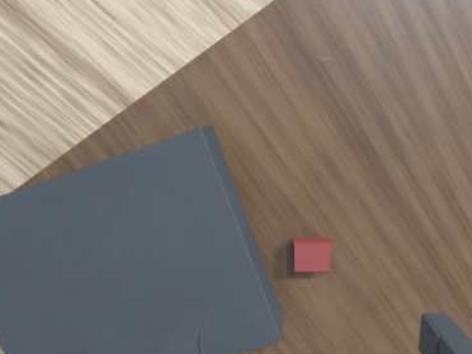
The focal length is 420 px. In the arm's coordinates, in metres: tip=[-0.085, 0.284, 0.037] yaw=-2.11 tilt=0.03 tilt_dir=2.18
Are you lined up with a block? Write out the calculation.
Block: pixel (311, 254)
Going straight down, the gripper lands at: (306, 229)
Offset right in the picture ~ 0.003 m
Offset up in the picture ~ -0.011 m
Picture right, in the arm's axes = (cos(yaw), sin(yaw)) = (cos(-2.11), sin(-2.11)) = (-0.513, -0.858)
Picture up, in the arm's axes = (-sin(yaw), cos(yaw)) = (0.858, -0.513)
Move = offset right * picture right + offset up * picture up = 0.003 * (-0.513, -0.858) + (-0.011) * (0.858, -0.513) = (-0.011, 0.003) m
Goal = tip + move = (-0.085, 0.284) + (-0.011, 0.003) = (-0.096, 0.287) m
Length of the move = sqrt((-0.011)**2 + 0.003**2) = 0.011 m
Lined up (within 0.02 m)? 0.011 < 0.02, so yes
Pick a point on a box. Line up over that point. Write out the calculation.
Box: pixel (114, 262)
Going straight down, the gripper lands at: (306, 229)
Offset right in the picture ~ -0.099 m
Offset up in the picture ~ -0.010 m
Picture right, in the arm's axes = (cos(yaw), sin(yaw)) = (cos(-2.11), sin(-2.11)) = (-0.513, -0.858)
Picture up, in the arm's axes = (-sin(yaw), cos(yaw)) = (0.858, -0.513)
Move = offset right * picture right + offset up * picture up = -0.099 * (-0.513, -0.858) + (-0.010) * (0.858, -0.513) = (0.042, 0.090) m
Goal = tip + move = (-0.085, 0.284) + (0.042, 0.090) = (-0.043, 0.374) m
Length of the move = sqrt(0.042**2 + 0.090**2) = 0.099 m
Lined up to begin with (within 0.02 m)? 0.099 >= 0.02, so no
